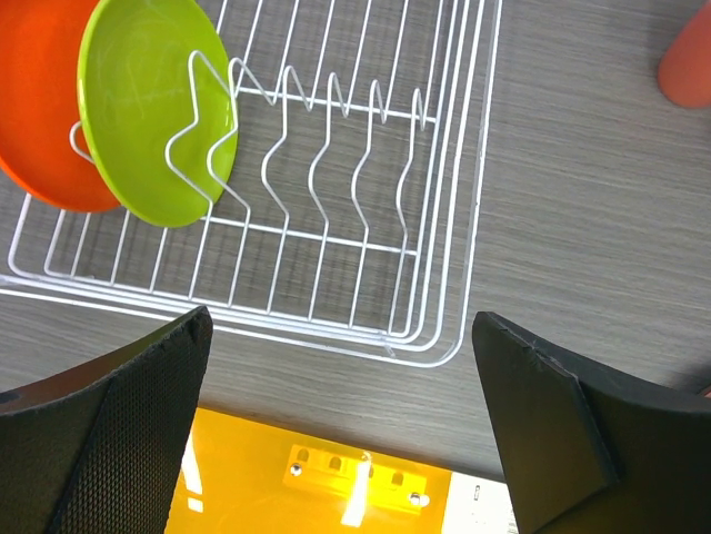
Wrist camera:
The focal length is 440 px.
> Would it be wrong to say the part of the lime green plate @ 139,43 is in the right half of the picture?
Yes.
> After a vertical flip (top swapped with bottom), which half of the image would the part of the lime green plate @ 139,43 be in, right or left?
Left.
